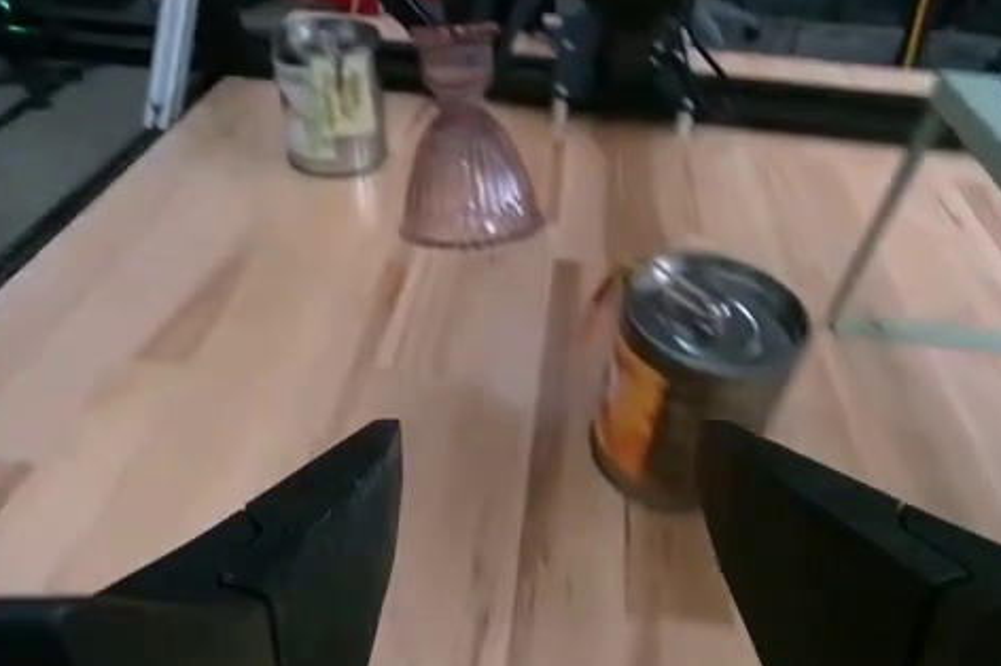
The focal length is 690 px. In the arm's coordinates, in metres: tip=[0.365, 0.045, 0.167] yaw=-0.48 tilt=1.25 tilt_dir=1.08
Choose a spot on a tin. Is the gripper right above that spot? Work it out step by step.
Tin: pixel (711, 338)
Going straight down, the gripper lands: below the image
Gap right in the image ≈ 0.074 m
Gap up in the image ≈ 0.130 m
Image right, in the arm's axes = (cos(yaw), sin(yaw)) = (cos(-0.48), sin(-0.48)) = (0.887, -0.462)
Image up, in the arm's axes = (-sin(yaw), cos(yaw)) = (0.462, 0.887)
Move = gap right × image right + gap up × image up = 0.074 × (0.887, -0.462) + 0.130 × (0.462, 0.887) = (0.126, 0.081) m
New position = tip + move = (0.365, 0.045) + (0.126, 0.081) = (0.491, 0.126) m
Distance to move = √(0.126² + 0.081²) = 0.150 m
Lined up (within 0.02 m)? 0.150 ≥ 0.02, so no
